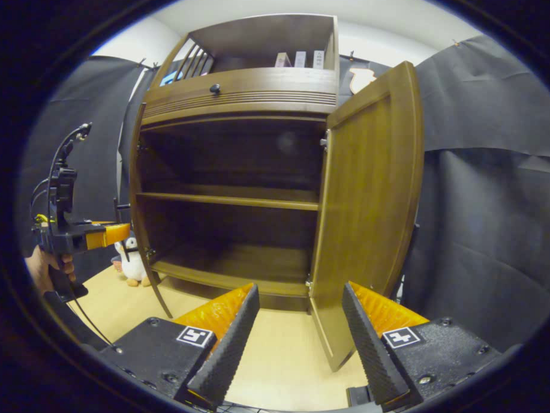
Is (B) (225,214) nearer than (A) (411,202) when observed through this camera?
No

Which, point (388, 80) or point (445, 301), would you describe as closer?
point (388, 80)

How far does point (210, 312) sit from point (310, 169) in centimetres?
58.9

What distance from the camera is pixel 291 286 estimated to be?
0.516 metres

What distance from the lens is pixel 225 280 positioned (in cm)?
52.0

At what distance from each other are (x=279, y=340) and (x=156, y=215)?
0.542m

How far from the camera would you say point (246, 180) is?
2.144ft

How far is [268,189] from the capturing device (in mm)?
568

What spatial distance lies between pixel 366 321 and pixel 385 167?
0.145 metres

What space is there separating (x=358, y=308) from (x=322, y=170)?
335 millimetres

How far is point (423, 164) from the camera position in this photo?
10.8 centimetres

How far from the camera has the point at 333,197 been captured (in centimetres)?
32.0

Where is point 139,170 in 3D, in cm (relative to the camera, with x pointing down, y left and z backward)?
(-11.2, 37.4, -42.3)

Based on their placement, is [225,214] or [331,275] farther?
[225,214]

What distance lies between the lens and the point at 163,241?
0.577 meters

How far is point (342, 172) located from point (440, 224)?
691 millimetres

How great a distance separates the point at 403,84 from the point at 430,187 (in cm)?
90.7

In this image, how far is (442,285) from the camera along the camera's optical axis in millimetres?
483

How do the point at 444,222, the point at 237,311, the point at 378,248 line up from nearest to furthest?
1. the point at 237,311
2. the point at 378,248
3. the point at 444,222

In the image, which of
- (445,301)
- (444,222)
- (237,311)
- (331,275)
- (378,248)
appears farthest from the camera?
(444,222)

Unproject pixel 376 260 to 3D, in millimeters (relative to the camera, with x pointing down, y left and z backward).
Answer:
(59, -96, -159)

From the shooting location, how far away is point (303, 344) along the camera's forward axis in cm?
36.4

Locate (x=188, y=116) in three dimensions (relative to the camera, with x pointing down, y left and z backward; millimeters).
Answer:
(-233, 208, -368)
